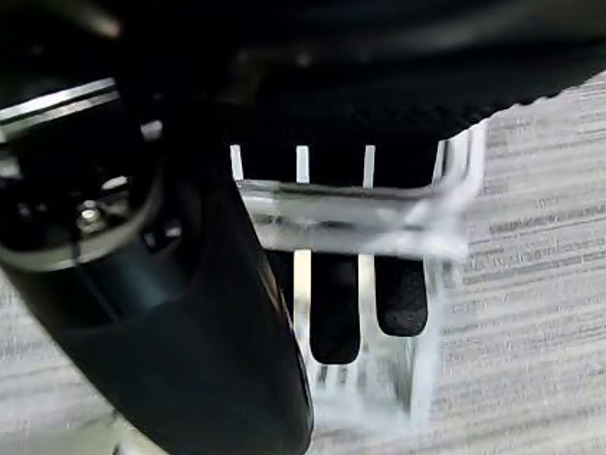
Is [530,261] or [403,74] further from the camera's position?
[530,261]

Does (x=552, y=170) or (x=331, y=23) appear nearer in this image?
(x=331, y=23)

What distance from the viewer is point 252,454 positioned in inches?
2.87

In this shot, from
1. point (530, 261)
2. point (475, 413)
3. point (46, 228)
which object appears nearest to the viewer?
point (46, 228)

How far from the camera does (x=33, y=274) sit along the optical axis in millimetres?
44

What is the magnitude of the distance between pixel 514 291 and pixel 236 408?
0.68 meters

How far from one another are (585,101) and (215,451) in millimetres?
919

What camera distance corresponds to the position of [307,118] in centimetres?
5.8

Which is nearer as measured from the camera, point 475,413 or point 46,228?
point 46,228

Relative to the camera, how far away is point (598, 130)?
77.2cm

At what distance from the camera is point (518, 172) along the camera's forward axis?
0.73 metres

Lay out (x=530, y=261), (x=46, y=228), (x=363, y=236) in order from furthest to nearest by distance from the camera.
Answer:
1. (x=530, y=261)
2. (x=363, y=236)
3. (x=46, y=228)

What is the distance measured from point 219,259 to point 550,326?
0.71m

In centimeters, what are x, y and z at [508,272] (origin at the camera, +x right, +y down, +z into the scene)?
(31.8, 7.1, 66.5)

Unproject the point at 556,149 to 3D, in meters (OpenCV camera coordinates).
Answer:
(0.426, -0.129, 0.752)

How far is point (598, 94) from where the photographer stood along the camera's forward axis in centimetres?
79.9

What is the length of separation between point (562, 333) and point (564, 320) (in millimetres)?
21

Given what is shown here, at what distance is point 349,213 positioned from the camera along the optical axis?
4.07 inches

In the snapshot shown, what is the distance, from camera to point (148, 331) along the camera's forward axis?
0.165 ft

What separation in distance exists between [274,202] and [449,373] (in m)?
0.59

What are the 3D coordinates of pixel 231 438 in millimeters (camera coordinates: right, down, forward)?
(-12, 34, 67)

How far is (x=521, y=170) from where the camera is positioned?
2.400 ft

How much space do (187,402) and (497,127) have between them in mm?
802
